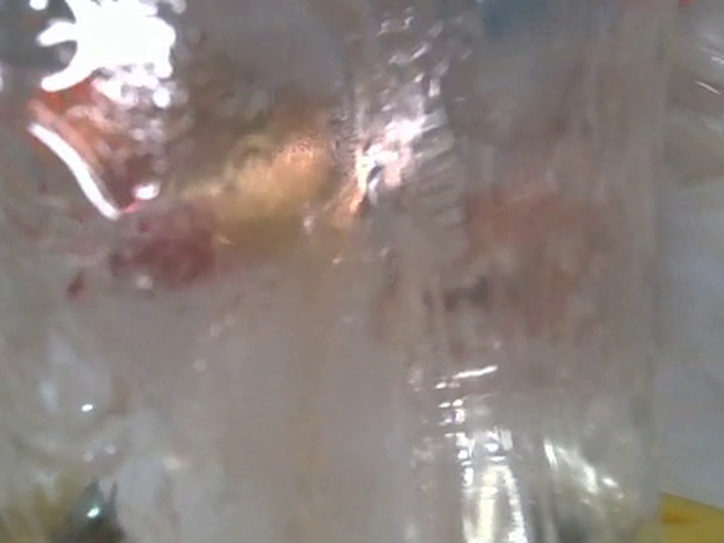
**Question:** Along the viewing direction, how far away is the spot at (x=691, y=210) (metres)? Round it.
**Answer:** Somewhere near 0.30 m.

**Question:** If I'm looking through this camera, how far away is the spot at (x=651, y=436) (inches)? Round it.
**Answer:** The spot at (x=651, y=436) sits about 10 in away.

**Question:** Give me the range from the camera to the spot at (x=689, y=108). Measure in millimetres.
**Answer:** It's about 315 mm away.

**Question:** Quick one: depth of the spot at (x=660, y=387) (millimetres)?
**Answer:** Around 266 mm.

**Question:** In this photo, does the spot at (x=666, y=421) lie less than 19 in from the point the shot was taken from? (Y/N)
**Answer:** Y

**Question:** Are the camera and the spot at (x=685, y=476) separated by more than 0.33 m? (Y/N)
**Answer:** N

